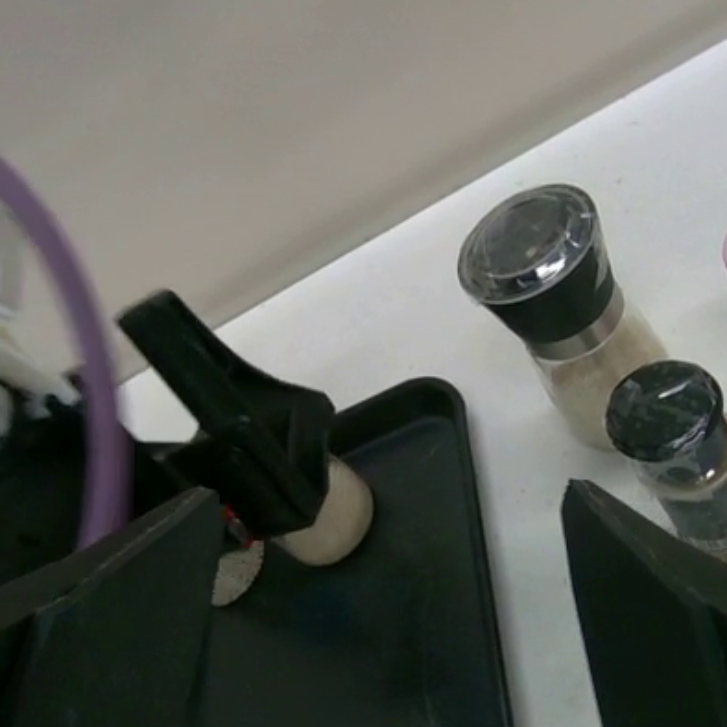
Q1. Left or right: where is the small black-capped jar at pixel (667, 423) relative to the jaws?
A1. right

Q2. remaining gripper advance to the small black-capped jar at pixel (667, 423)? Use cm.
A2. 7.4 cm

